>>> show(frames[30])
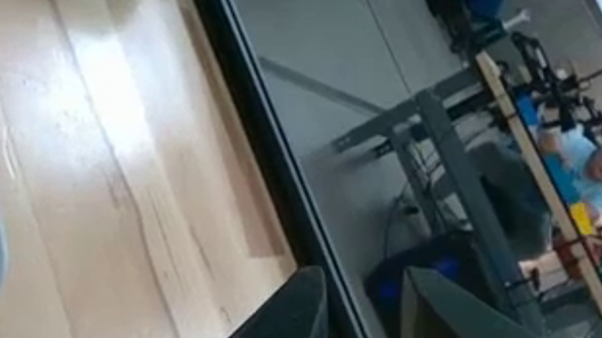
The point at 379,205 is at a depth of 10 ft.
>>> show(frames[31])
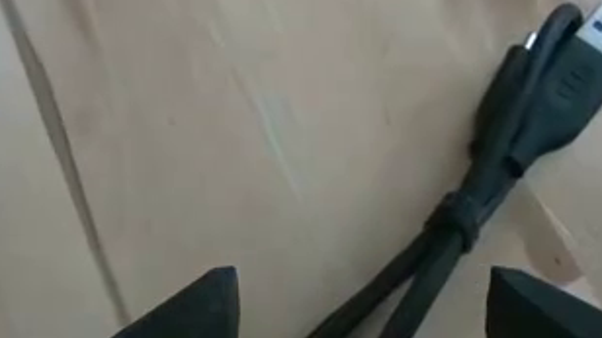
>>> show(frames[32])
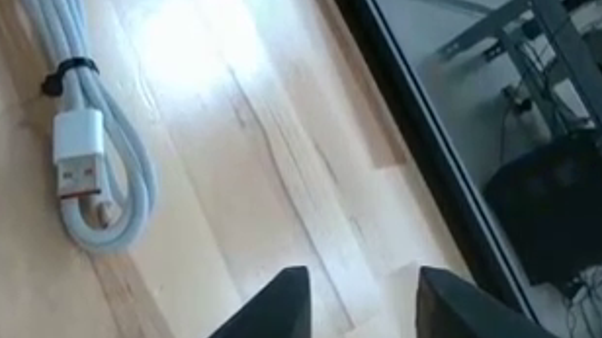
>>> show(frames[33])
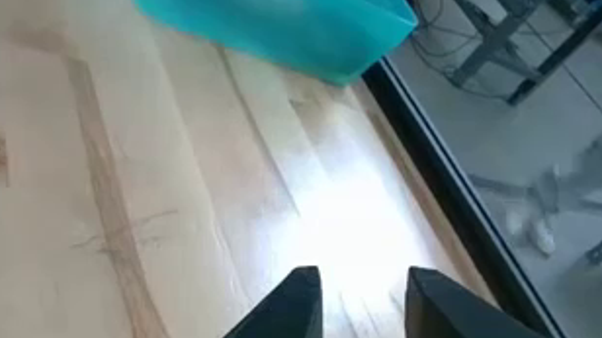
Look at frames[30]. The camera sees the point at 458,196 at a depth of 9 ft.
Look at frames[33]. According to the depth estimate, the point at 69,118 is 1 ft from the camera.
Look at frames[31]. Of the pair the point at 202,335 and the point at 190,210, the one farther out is the point at 190,210.
